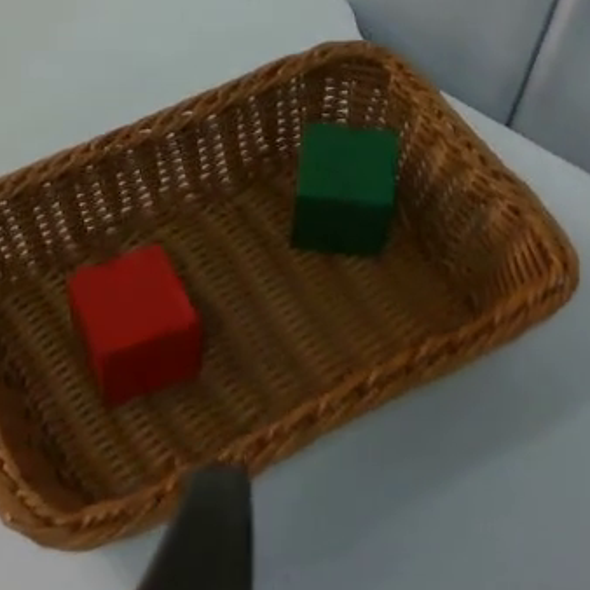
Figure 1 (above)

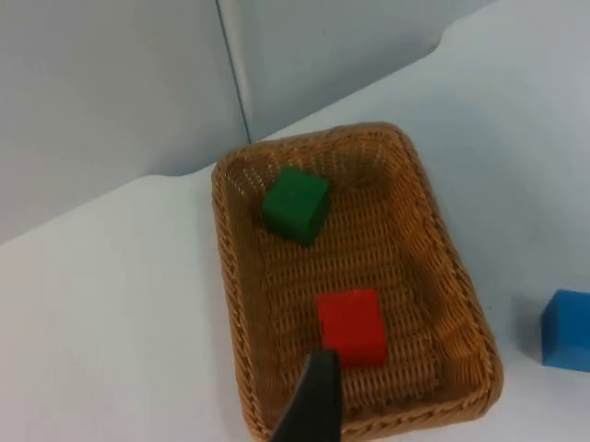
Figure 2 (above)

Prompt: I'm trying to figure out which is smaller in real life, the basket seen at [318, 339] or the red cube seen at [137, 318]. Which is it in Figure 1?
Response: red cube

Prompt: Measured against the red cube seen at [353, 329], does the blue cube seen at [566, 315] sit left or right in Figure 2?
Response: right

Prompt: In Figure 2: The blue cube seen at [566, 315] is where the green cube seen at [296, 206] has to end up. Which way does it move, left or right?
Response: right

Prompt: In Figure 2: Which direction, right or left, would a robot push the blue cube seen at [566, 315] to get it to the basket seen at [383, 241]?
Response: left

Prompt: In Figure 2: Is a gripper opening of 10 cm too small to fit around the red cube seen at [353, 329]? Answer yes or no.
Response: no

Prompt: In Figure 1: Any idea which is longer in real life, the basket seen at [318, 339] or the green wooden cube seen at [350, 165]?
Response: basket

